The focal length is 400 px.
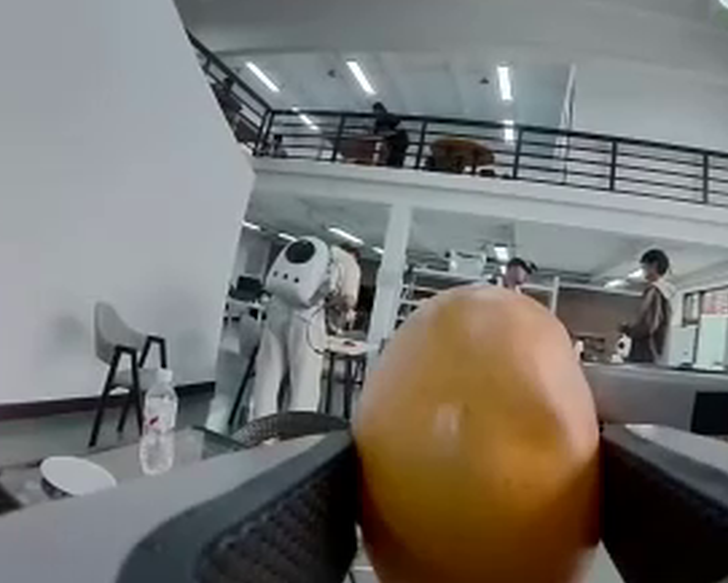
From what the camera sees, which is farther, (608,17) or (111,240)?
(608,17)

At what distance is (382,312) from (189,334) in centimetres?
245.3

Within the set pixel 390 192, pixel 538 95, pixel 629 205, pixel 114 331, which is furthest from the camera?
pixel 538 95

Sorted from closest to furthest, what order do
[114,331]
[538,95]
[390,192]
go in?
1. [114,331]
2. [390,192]
3. [538,95]

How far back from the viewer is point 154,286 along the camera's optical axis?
118.78 inches

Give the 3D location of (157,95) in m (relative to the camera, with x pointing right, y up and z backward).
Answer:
(-1.490, 1.294, -2.604)

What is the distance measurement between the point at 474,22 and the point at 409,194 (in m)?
2.849

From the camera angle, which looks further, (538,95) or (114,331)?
(538,95)

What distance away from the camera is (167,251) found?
10.101ft

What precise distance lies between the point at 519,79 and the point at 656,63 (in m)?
2.480

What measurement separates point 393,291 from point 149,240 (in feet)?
9.889

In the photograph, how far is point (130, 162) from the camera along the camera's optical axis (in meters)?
2.580

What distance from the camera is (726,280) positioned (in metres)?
5.090

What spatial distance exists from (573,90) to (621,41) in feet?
3.348

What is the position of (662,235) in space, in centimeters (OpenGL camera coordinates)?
(354.6, 61.8, -398.1)

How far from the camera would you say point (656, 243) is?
450.3 centimetres

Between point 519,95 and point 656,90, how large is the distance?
2.646 meters

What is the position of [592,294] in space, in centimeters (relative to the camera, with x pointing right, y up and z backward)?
(444.4, -14.0, -715.7)

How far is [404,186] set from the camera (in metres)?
5.150

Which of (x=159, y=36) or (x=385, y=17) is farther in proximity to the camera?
(x=385, y=17)

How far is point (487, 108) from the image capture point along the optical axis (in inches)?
290.08

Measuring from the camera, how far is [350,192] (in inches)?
215.14

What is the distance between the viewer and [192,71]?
2806 millimetres
